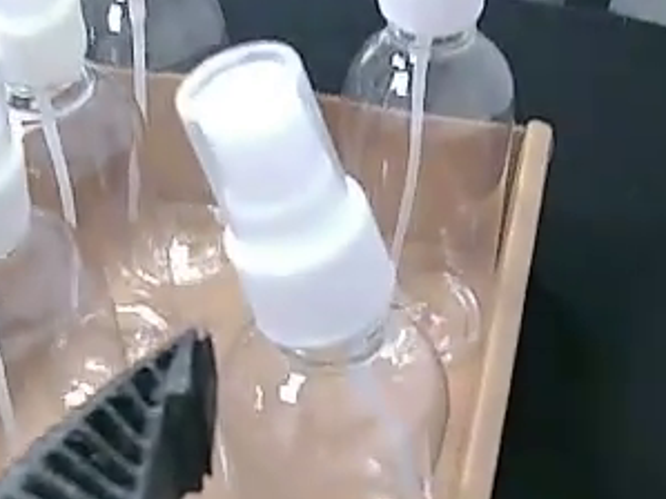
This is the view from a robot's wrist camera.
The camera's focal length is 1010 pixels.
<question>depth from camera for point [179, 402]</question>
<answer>115 mm.</answer>
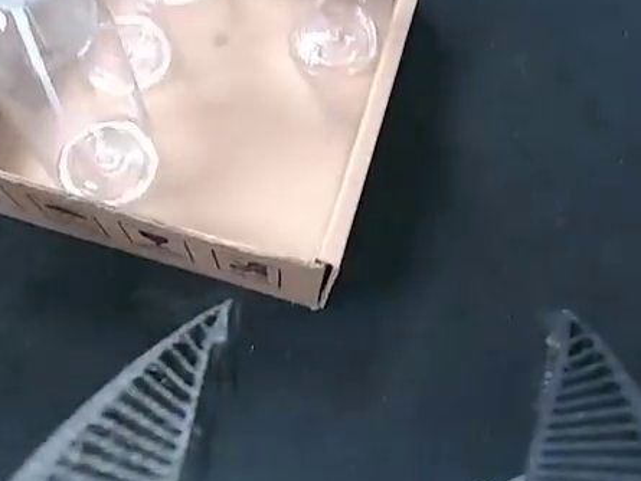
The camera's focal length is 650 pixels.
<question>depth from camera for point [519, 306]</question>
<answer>241 mm.</answer>
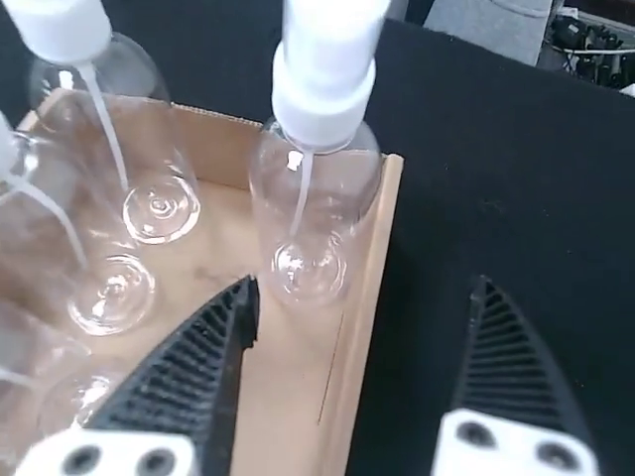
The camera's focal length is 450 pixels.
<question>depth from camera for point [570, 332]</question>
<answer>200 mm.</answer>
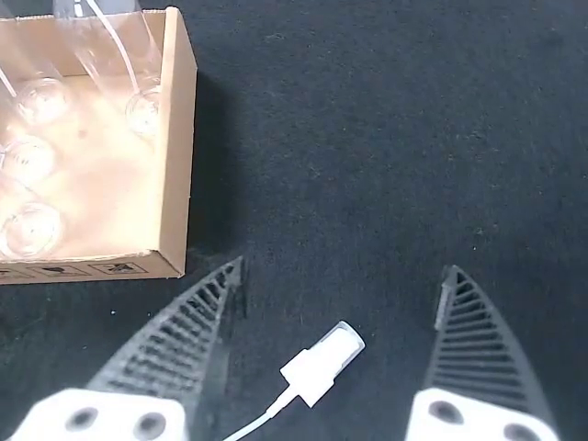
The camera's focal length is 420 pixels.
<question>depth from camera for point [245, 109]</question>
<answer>280 mm.</answer>
